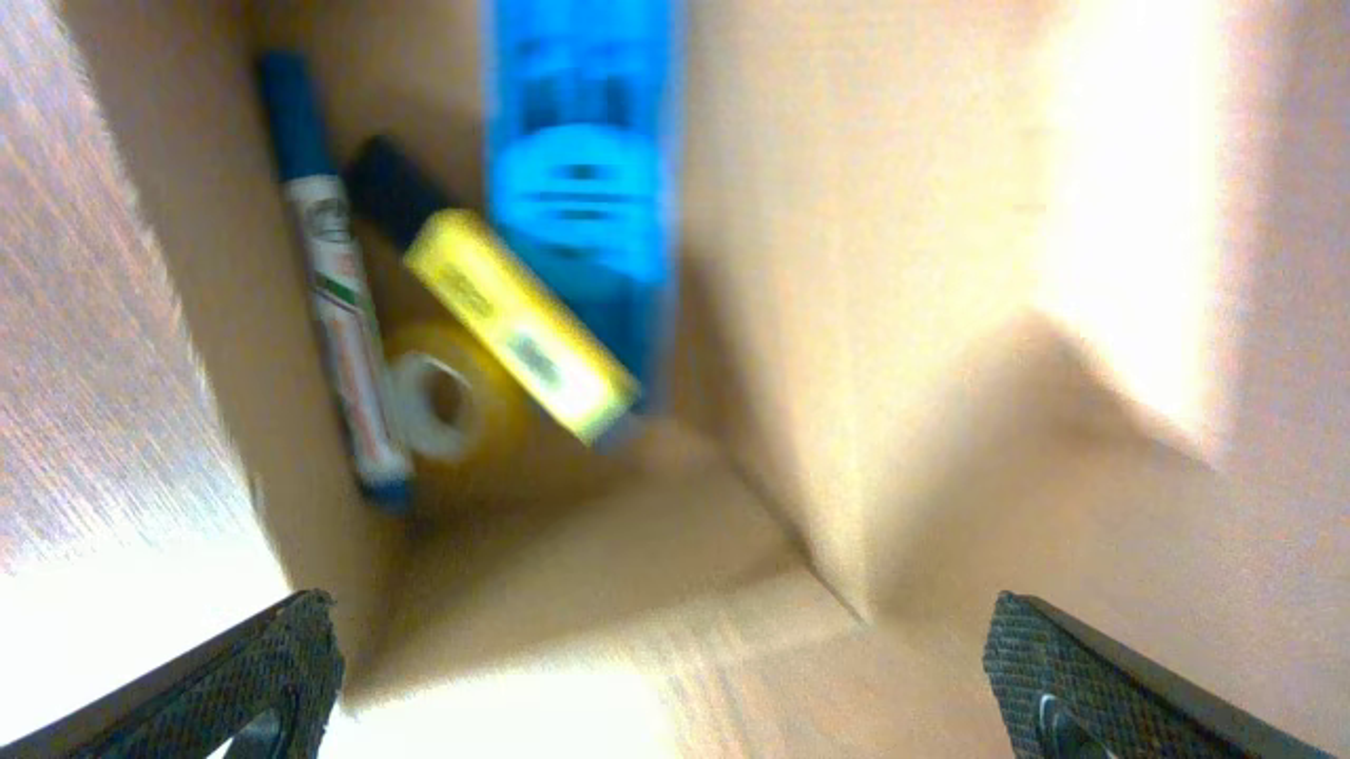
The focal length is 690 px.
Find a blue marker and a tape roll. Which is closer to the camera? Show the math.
Blue marker: pixel (311, 186), depth ≈ 20.7 cm
Tape roll: pixel (456, 399), depth ≈ 23.0 cm
Comparison: 20.7 < 23.0
Closer to the camera: blue marker
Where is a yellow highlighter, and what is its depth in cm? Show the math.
Position in the image: (460, 262)
Edges: (357, 156), (617, 420)
Size in pixels = √((617 - 357)² + (420 - 156)²) = 371 px
Real size ≈ 12.0 cm
Distance from the camera = focal length · real size / size in pixels = 690 · 12.0 / 371 = 22.3 cm
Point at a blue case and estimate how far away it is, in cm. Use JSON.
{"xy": [583, 53], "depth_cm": 21.6}
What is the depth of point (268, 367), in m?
0.17
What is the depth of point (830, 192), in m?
0.17
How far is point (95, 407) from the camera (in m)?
0.23
